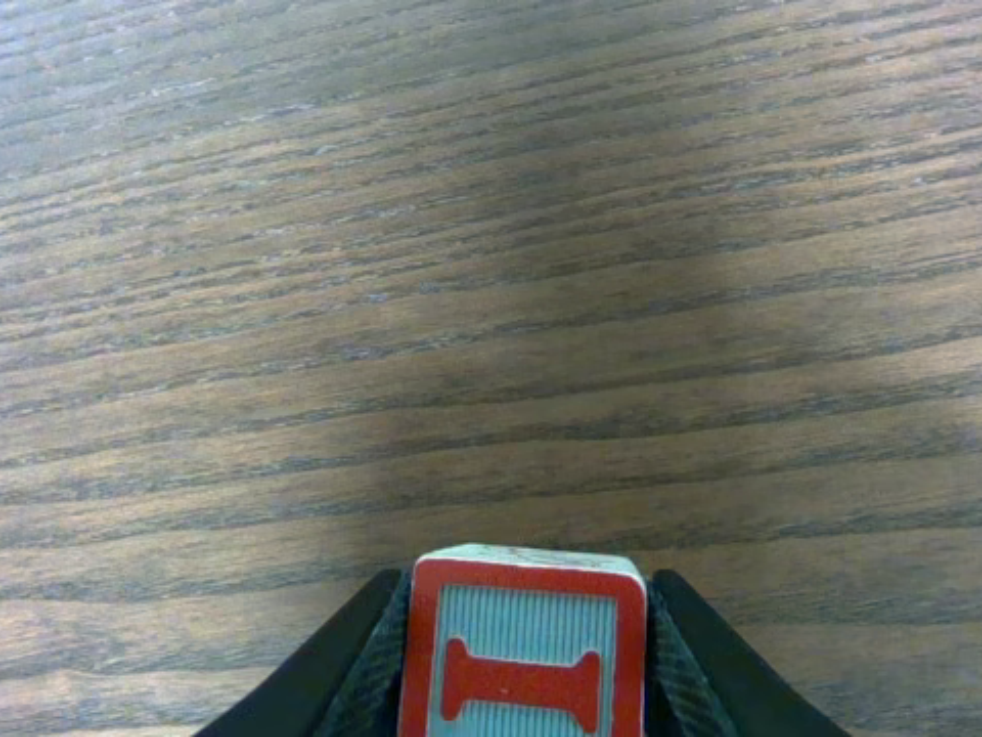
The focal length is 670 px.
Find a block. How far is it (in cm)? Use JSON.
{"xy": [524, 654], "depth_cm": 8.2}
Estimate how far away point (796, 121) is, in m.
0.126
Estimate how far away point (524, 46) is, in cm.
13.7
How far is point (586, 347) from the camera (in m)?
0.122
